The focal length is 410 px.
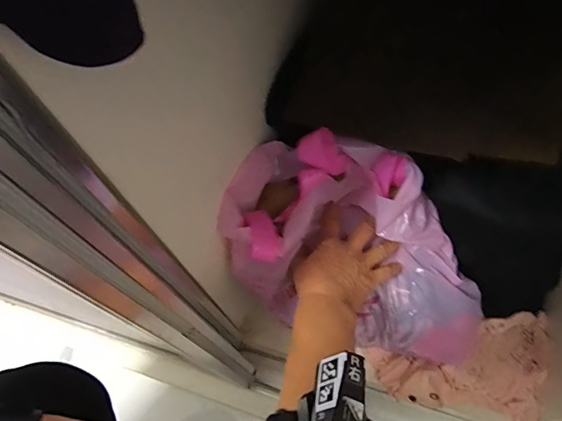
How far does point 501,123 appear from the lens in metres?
0.556

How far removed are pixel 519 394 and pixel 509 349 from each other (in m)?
0.056

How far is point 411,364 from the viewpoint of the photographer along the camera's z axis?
1.778ft

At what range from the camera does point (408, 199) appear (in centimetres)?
41.9

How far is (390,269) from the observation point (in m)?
0.469

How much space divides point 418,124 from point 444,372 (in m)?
0.339

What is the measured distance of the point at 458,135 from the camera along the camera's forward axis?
1.910 feet

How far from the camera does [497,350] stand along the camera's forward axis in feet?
1.776

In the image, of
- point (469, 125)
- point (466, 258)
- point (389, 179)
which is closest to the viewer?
point (389, 179)

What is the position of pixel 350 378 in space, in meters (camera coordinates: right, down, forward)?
(0.046, 0.110, 0.266)

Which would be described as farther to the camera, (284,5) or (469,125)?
(469,125)

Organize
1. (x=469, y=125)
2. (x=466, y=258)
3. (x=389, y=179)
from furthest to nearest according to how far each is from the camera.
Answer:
(x=469, y=125) > (x=466, y=258) > (x=389, y=179)

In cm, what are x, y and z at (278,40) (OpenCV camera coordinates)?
(-0.3, -21.2, 51.5)

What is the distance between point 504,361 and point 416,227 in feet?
0.826

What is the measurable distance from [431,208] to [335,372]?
0.270 meters

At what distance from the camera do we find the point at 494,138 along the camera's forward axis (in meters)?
0.563

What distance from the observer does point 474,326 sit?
49.9 centimetres

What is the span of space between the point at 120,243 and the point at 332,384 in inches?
6.81

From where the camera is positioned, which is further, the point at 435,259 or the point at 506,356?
the point at 506,356

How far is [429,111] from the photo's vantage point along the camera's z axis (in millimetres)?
576

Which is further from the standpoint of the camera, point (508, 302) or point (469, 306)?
point (508, 302)

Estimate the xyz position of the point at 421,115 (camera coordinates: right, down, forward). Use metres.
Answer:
(0.201, -0.136, 0.576)

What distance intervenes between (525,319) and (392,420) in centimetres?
23.1
